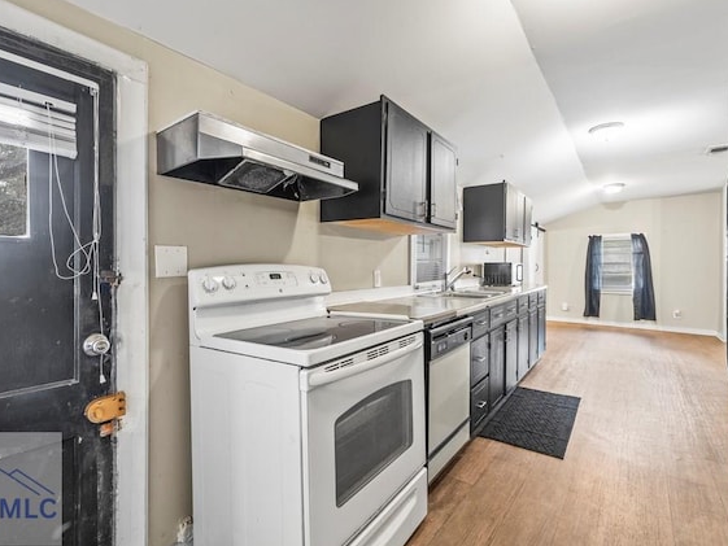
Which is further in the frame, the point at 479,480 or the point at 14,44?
the point at 479,480

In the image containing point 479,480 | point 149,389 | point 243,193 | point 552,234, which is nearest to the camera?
point 149,389

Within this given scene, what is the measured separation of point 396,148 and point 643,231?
268 inches

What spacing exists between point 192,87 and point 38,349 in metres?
1.12

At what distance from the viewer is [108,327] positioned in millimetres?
1259

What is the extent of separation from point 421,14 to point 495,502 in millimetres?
2403

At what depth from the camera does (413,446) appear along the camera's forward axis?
167 cm

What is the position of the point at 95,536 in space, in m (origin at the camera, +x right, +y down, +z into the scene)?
(-0.92, 0.90, 1.24)

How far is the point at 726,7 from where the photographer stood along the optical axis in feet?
6.01

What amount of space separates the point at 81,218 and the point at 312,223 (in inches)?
45.2

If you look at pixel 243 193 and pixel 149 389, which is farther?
pixel 243 193

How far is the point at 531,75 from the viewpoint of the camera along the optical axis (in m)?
2.48

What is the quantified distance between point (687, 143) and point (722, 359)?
2796 mm

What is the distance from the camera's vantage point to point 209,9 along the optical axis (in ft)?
4.41

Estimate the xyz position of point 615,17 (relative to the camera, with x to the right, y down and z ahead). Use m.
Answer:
(1.28, -1.30, 1.89)

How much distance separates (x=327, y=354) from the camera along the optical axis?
1165 millimetres

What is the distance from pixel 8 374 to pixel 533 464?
8.38 ft

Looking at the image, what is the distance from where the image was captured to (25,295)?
42.9 inches

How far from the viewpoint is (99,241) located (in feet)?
4.03

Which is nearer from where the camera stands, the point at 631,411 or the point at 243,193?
the point at 243,193

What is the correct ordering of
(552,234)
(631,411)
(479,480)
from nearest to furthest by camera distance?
(479,480)
(631,411)
(552,234)

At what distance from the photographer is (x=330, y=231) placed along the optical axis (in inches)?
89.9

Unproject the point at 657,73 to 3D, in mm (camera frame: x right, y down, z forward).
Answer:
(1962, -1338, 2486)
